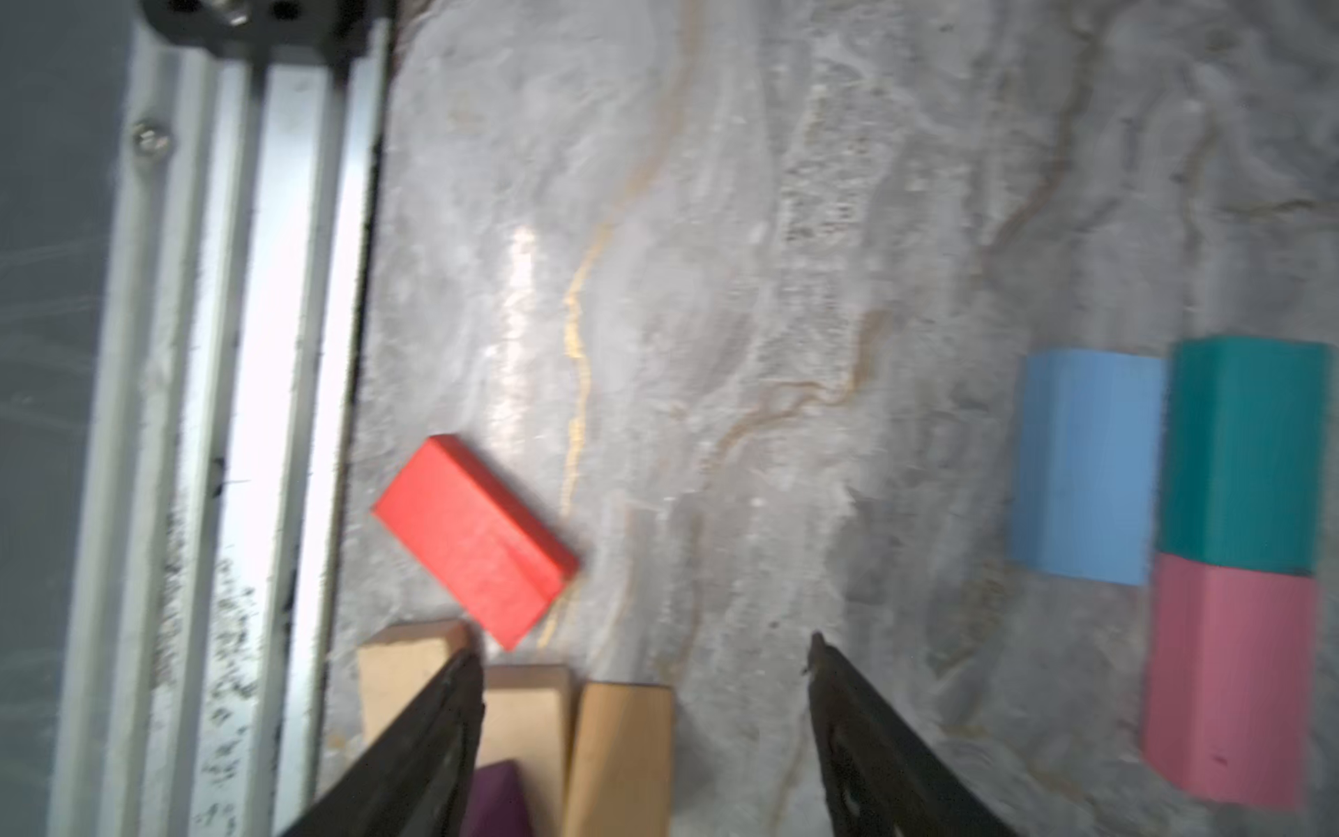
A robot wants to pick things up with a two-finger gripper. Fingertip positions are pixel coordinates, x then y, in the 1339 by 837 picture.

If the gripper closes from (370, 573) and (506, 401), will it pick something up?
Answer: Yes

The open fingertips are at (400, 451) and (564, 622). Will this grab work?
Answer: Yes

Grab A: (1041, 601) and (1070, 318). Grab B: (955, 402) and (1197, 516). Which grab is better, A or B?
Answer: A

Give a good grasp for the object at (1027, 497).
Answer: [[1055, 323], [1094, 595]]

